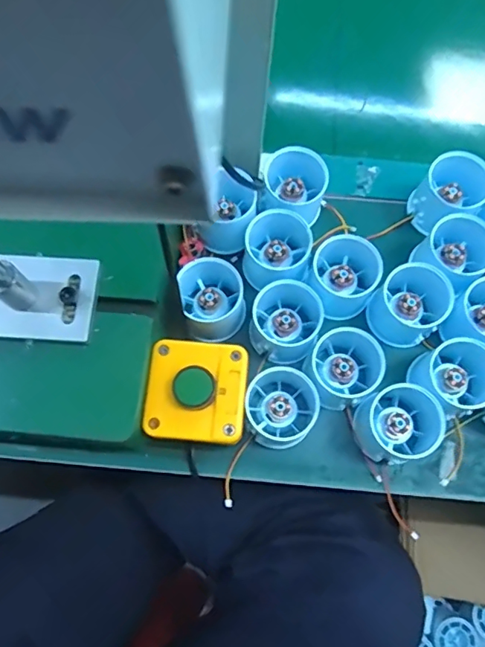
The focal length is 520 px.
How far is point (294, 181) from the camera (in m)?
0.41
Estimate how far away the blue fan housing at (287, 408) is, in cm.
38.8
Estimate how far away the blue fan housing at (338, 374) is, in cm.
39.8
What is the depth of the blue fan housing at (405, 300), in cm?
40.7
